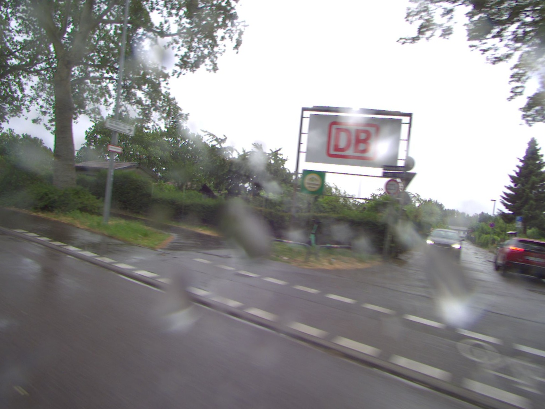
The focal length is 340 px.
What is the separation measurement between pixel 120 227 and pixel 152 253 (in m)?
4.04

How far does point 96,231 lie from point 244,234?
5.74 metres

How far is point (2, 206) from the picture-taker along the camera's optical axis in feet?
48.7

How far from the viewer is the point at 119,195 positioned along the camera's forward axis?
20371 mm

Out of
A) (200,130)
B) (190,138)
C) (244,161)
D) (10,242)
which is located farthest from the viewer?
(190,138)

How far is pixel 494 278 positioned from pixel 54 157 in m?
17.8

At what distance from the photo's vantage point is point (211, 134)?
31744 mm

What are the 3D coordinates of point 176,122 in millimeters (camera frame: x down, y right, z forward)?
(-5111, -6227, 22165)

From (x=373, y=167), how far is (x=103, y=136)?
17.1 meters

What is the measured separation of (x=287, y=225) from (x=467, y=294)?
855 cm

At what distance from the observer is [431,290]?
22.9 feet

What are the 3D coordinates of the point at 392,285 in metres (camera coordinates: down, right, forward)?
(1.65, 2.55, 7.04)

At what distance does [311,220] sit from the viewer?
562 inches

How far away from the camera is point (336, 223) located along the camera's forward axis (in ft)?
44.6

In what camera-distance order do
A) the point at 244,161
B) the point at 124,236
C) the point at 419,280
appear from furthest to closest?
the point at 244,161
the point at 124,236
the point at 419,280

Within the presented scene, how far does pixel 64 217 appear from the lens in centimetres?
1220

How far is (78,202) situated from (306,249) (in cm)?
948

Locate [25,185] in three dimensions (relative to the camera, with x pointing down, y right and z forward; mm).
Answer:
(-863, -11521, 15850)

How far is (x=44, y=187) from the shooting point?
46.9 feet

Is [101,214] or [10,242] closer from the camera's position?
[10,242]

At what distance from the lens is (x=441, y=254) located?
1887 centimetres

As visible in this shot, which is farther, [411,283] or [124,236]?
[124,236]
